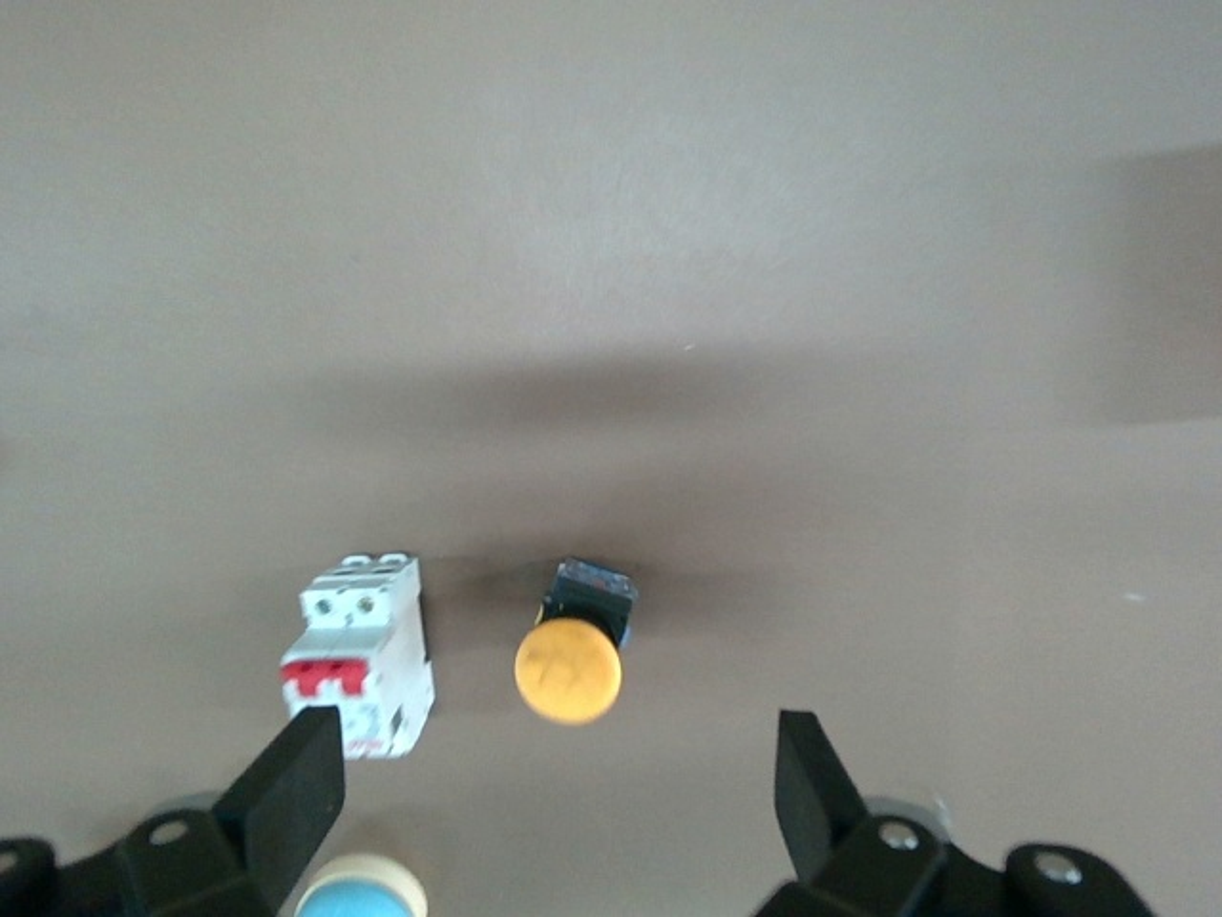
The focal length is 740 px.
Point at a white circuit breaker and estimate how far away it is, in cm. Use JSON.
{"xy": [359, 652], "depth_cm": 28.1}
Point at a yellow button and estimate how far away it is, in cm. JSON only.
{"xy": [571, 669], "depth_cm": 26.6}
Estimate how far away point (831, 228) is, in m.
0.307
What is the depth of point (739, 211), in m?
0.306
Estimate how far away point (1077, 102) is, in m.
0.295
